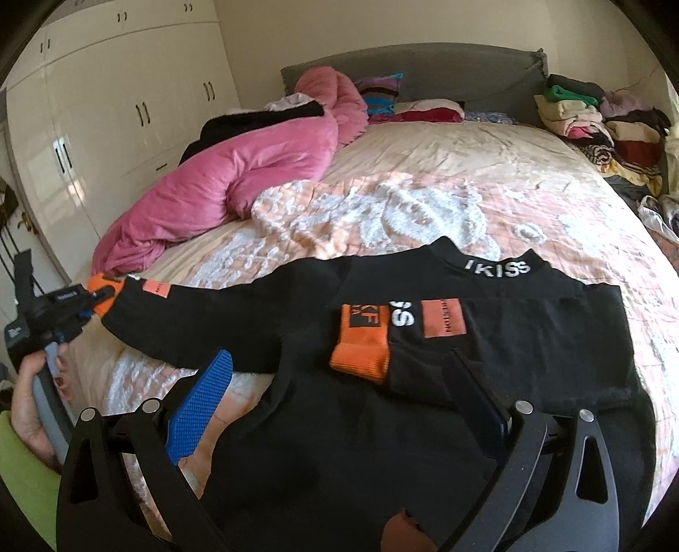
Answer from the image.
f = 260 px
I'd like the distance from the camera to the bed @ <488, 170>. [cm] Tell me briefly.
Measured from the camera, the bed @ <488, 170> is 58.7 centimeters away.
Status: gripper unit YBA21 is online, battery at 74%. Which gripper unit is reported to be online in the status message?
YBA21.
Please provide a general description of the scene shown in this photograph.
The photograph shows a bedroom in which a black long-sleeved garment with orange cuffs is spread out on a bed. Pink bedding lies behind it, white cupboards stand to the left, and a pile of folded clothes is at the upper right. Gripper parts are visible in the foreground, and a hand at the left holds another gripping device near the end of a sleeve.
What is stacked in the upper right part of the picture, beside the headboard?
A pile of folded clothes.
Let me know the depth of pixel <187, 364>. [cm] Tell me briefly.
Pixel <187, 364> has a depth from the camera of 25.8 centimeters.
